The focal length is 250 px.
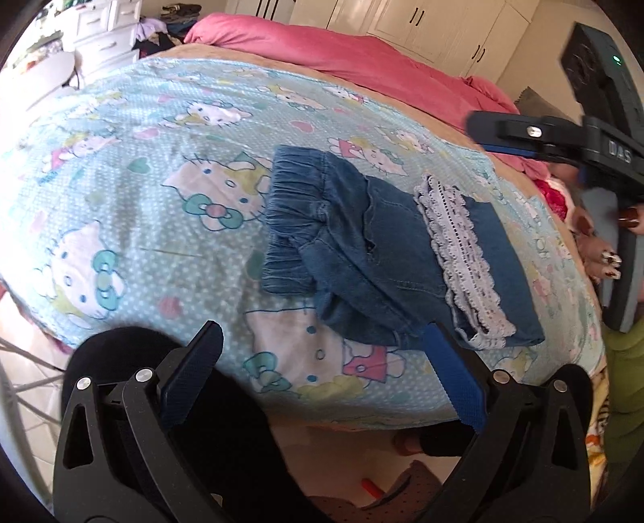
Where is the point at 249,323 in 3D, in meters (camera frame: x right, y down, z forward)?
(-0.047, 0.044, 0.154)

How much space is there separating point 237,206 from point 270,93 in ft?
0.995

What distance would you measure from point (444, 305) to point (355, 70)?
736 mm

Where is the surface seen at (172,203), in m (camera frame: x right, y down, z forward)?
(-0.121, -0.043, 0.173)

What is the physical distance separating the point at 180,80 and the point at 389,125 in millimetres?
434

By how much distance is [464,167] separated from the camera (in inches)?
18.25

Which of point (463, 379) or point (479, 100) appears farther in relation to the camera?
point (479, 100)

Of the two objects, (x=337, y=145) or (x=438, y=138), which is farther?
(x=438, y=138)

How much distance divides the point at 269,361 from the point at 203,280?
2.75 inches

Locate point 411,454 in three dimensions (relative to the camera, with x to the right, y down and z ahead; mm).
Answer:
(244, 532, 475)

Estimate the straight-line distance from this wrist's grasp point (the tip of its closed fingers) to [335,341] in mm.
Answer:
47

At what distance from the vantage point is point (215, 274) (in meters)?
0.158

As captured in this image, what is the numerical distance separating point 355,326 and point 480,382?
106 millimetres

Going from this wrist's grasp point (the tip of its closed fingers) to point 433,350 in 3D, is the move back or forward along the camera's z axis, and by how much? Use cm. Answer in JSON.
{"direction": "back", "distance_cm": 3.2}

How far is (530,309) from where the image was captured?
0.228 meters

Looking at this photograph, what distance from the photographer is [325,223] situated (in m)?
0.154

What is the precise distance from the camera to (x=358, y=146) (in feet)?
1.119

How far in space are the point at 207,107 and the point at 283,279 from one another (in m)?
0.303

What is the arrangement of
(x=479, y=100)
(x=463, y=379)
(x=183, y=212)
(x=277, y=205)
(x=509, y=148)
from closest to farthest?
(x=463, y=379), (x=509, y=148), (x=277, y=205), (x=183, y=212), (x=479, y=100)

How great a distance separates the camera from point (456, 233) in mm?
235

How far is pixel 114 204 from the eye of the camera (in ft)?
0.511

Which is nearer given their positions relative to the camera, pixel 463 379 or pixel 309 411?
pixel 463 379

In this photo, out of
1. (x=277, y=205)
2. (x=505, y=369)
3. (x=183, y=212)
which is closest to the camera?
(x=277, y=205)

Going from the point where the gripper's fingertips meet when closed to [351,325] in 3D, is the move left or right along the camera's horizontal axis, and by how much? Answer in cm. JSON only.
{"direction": "right", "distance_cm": 2.1}

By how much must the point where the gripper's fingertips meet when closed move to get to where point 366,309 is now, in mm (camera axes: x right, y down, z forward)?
(29, 0, 26)

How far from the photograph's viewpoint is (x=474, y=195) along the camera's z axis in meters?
0.389

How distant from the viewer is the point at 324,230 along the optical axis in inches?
6.08
